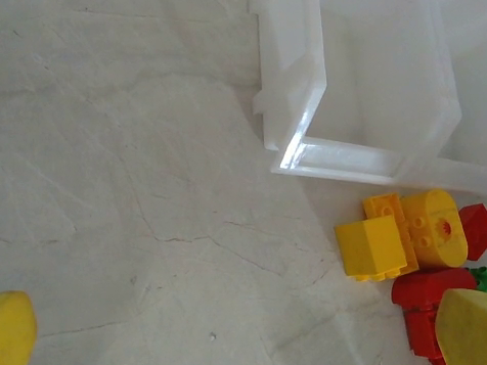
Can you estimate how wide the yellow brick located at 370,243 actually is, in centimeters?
About 4.2 centimeters across.
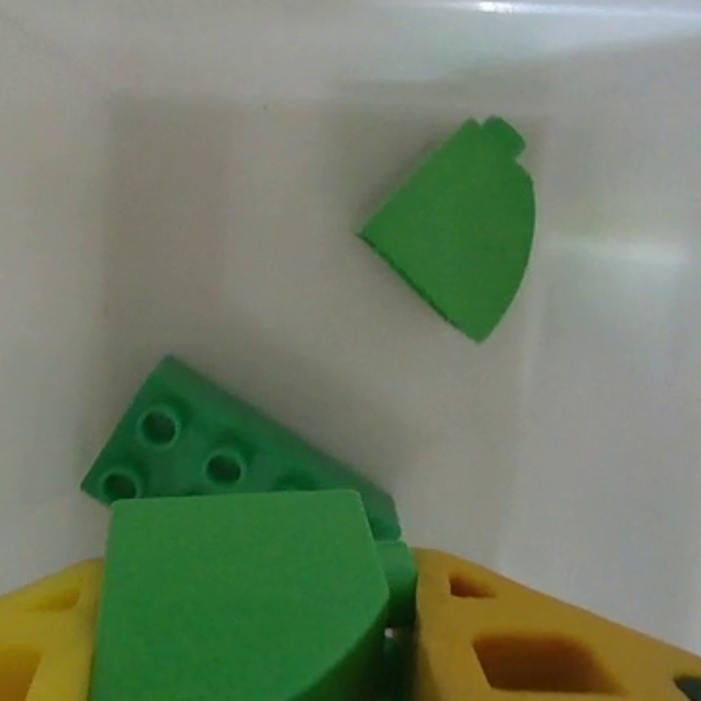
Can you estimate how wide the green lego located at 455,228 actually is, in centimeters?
About 2.9 centimeters across.
